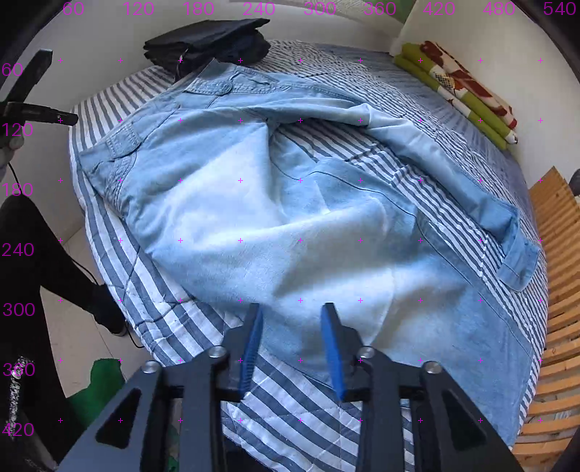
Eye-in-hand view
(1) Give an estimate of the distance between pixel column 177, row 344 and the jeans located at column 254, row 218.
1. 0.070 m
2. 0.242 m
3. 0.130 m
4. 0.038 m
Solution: 3
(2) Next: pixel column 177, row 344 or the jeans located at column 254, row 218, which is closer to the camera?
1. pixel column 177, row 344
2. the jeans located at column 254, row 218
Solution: 1
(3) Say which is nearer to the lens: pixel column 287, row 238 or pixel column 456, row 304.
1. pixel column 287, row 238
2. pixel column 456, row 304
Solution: 1
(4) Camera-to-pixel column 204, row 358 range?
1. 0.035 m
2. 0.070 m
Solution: 2
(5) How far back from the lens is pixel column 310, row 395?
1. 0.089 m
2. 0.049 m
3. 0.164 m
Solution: 3
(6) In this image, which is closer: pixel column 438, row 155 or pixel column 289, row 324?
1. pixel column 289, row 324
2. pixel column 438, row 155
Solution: 1
